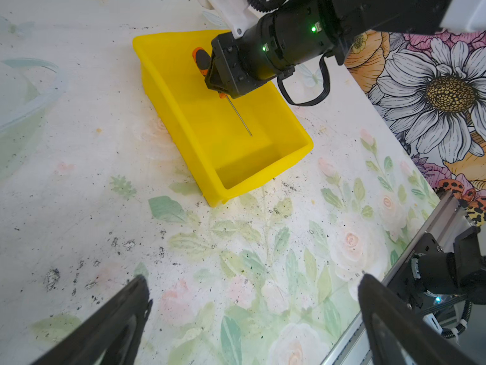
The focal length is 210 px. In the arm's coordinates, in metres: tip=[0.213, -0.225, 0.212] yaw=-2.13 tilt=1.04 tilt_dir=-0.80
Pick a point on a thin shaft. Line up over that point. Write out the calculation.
Thin shaft: at (239, 116)
Where the gripper would land: (189, 297)
Gap right in the image ≈ 0.050 m
Gap up in the image ≈ 0.272 m
Image right, in the arm's axes = (cos(yaw), sin(yaw)) = (cos(-2.13), sin(-2.13)) = (-0.531, -0.848)
Image up, in the arm's axes = (-sin(yaw), cos(yaw)) = (0.848, -0.531)
Move = gap right · image right + gap up · image up = 0.050 · (-0.531, -0.848) + 0.272 · (0.848, -0.531) = (0.204, -0.187) m
New position = tip + move = (0.213, -0.225) + (0.204, -0.187) = (0.417, -0.412) m
Distance to move = √(0.204² + (-0.187)²) = 0.277 m
Lined up before moving (within 0.02 m)? 0.277 ≥ 0.02, so no
